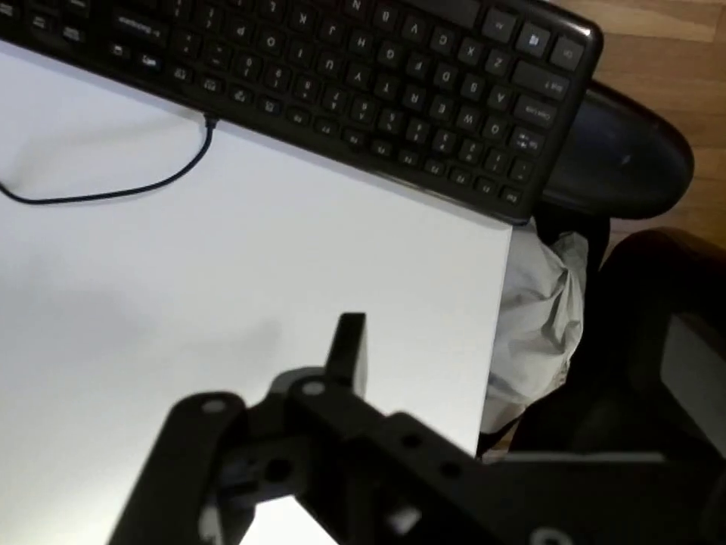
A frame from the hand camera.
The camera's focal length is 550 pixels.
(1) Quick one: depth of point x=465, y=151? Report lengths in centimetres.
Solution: 36.6
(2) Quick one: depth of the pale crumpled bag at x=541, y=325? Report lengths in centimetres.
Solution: 62.6
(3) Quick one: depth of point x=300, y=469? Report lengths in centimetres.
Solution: 11.7
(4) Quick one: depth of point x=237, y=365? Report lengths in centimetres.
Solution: 45.6
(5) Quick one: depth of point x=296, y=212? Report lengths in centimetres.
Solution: 40.7
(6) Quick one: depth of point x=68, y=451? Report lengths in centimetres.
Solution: 49.5
